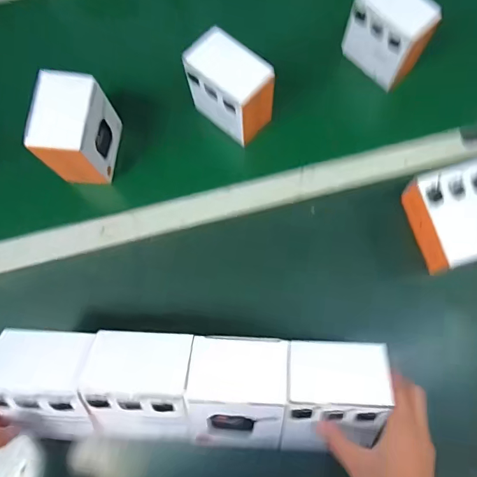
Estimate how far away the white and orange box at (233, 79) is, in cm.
56.6
